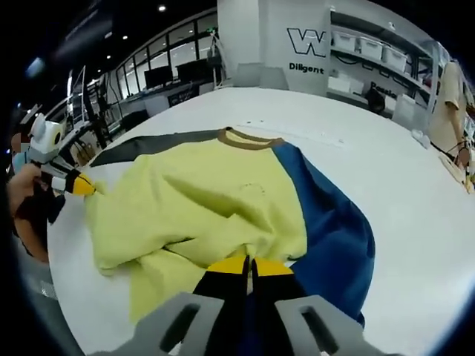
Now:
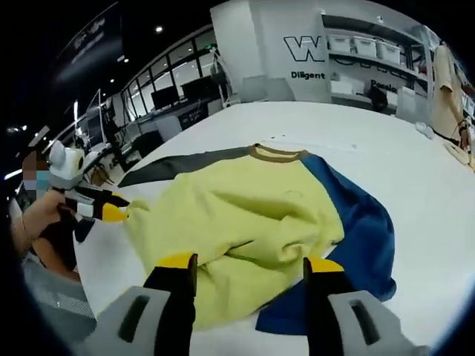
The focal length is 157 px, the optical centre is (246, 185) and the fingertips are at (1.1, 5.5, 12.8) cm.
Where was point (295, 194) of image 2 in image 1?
[255, 188]
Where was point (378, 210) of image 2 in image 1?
[359, 221]
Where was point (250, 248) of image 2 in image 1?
[189, 246]
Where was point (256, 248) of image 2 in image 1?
[195, 247]
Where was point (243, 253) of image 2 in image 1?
[181, 251]
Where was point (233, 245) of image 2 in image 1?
[170, 241]
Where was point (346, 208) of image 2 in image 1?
[316, 212]
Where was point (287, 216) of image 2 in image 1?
[236, 214]
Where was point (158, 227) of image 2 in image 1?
[110, 211]
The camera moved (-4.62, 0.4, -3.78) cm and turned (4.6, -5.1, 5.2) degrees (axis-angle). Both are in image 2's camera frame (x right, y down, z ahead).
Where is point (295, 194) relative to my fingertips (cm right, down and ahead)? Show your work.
Match in image 1: (255, 188)
Lens distortion: too large to triangulate
Depth: about 22.6 cm
Right of the camera: about 7.4 cm
Down from the camera: about 1.3 cm
From the fingertips = (right, down, depth) - fingertips = (7.4, 1.3, 22.6) - (1.1, 5.5, 12.8) = (6.3, -4.2, 9.8) cm
Would closing now pinch that exact spot? no
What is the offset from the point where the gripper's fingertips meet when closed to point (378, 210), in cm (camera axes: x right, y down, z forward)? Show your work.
Match in image 1: (359, 221)
Lens distortion: too large to triangulate
Depth: about 15.6 cm
Right of the camera: about 18.2 cm
Down from the camera: about 3.4 cm
From the fingertips = (right, down, depth) - fingertips = (18.2, 3.4, 15.6) - (1.1, 5.5, 12.8) = (17.1, -2.1, 2.8) cm
Would closing now pinch that exact spot? no
